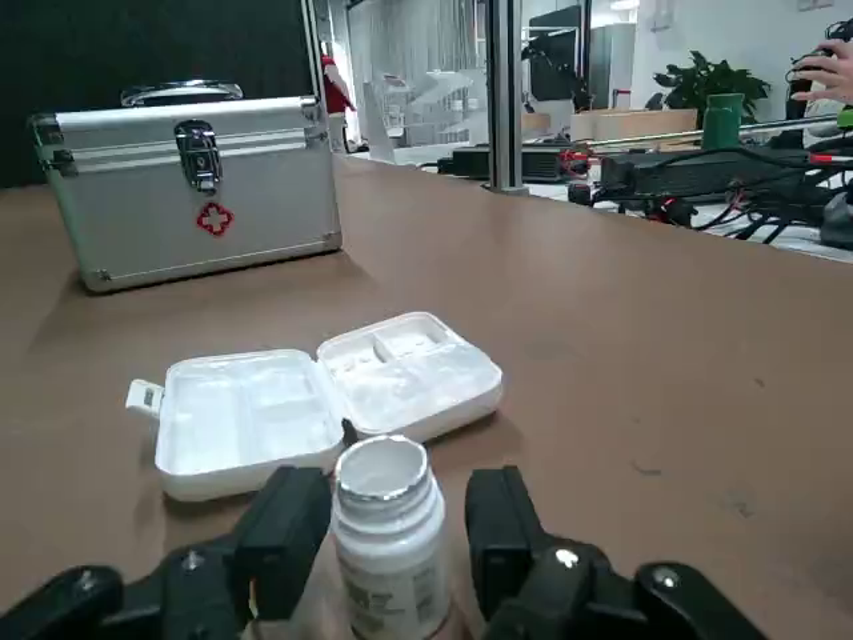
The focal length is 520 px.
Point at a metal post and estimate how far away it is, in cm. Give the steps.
Position in the image: (496, 46)
Endpoints: (488, 97), (520, 96)
Size in the image = √((520 − 488)² + (97 − 96)²) = 32 px
Real size ≈ 4.8 cm
Depth = focal length × real size / size in the image = 520 × 4.8 / 32 = 78.0 cm
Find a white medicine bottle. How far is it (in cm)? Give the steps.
Position in the image: (389, 500)
Endpoints: (334, 541), (441, 535)
Size in the image = √((441 − 334)² + (541 − 535)²) = 107 px
Real size ≈ 2.9 cm
Depth = focal length × real size / size in the image = 520 × 2.9 / 107 = 14.1 cm
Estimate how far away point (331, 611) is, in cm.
16.2
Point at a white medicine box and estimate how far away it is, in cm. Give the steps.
Position in the image: (237, 416)
Endpoints: (158, 438), (497, 367)
Size in the image = √((497 − 158)² + (438 − 367)²) = 346 px
Real size ≈ 15.3 cm
Depth = focal length × real size / size in the image = 520 × 15.3 / 346 = 23.0 cm
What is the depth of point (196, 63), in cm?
156.2
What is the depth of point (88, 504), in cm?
21.6
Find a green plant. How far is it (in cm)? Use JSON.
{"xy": [700, 80], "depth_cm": 332.2}
